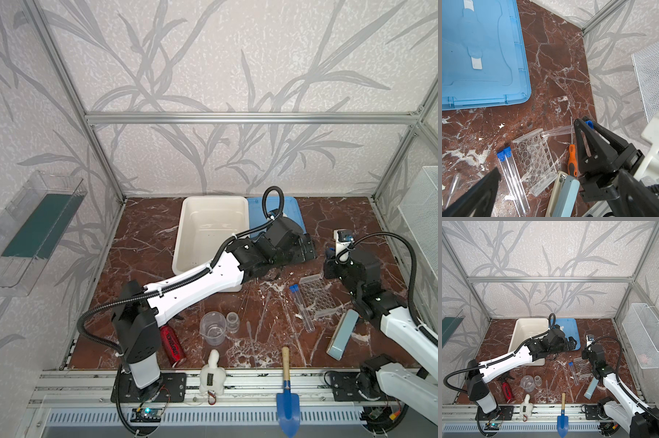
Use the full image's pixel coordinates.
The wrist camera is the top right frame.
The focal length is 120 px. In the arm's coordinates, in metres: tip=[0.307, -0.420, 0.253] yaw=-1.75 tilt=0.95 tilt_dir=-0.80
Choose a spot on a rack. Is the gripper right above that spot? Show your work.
Rack: at (535, 161)
Where the gripper would land: (488, 155)
Gap right in the picture ≈ 0.116 m
Gap up in the picture ≈ -0.022 m
Picture right, in the arm's axes = (cos(yaw), sin(yaw)) = (cos(-1.75), sin(-1.75)) = (-0.178, -0.984)
Picture up, in the arm's axes = (-sin(yaw), cos(yaw)) = (0.984, -0.178)
Move = gap right × picture right + gap up × picture up = 0.116 × (-0.178, -0.984) + (-0.022) × (0.984, -0.178) = (-0.042, -0.110) m
Target = tip + move = (0.307, -0.420) + (-0.042, -0.110) = (0.265, -0.530) m
Distance to move = √((-0.042)² + (-0.110)²) = 0.118 m
Lined up (within 0.02 m)? 0.118 ≥ 0.02, so no
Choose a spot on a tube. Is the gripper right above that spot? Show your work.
Tube: at (557, 131)
Where the gripper would land: (488, 155)
Gap right in the picture ≈ 0.195 m
Gap up in the picture ≈ 0.057 m
Picture right, in the arm's axes = (cos(yaw), sin(yaw)) = (cos(-1.75), sin(-1.75)) = (-0.178, -0.984)
Picture up, in the arm's axes = (-sin(yaw), cos(yaw)) = (0.984, -0.178)
Move = gap right × picture right + gap up × picture up = 0.195 × (-0.178, -0.984) + 0.057 × (0.984, -0.178) = (0.021, -0.202) m
Target = tip + move = (0.307, -0.420) + (0.021, -0.202) = (0.328, -0.622) m
Distance to move = √(0.021² + (-0.202)²) = 0.203 m
Lined up (within 0.02 m)? 0.203 ≥ 0.02, so no
